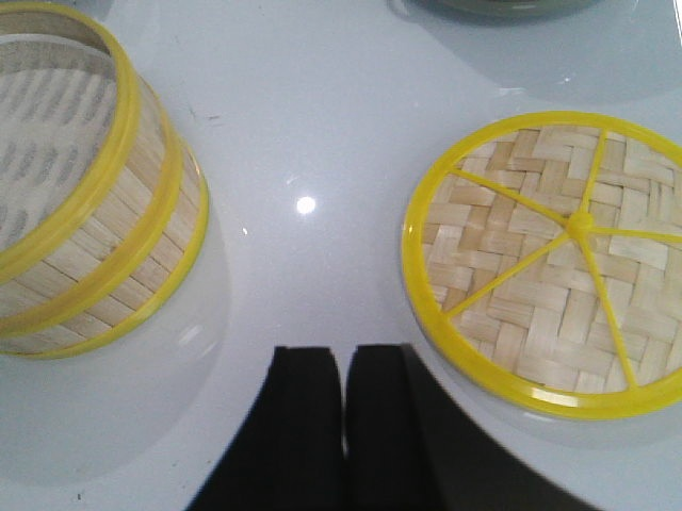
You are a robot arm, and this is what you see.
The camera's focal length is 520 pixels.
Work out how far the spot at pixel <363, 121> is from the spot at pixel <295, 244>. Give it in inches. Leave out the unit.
4.9
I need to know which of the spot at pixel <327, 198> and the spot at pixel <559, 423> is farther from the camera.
spot at pixel <327, 198>
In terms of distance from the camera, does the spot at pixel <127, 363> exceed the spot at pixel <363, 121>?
No.
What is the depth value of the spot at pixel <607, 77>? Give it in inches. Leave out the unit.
17.0
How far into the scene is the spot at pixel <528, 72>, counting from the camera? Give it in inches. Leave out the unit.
17.5
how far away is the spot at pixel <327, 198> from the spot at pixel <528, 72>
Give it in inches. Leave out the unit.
7.9
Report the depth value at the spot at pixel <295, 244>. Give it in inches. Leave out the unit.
15.8
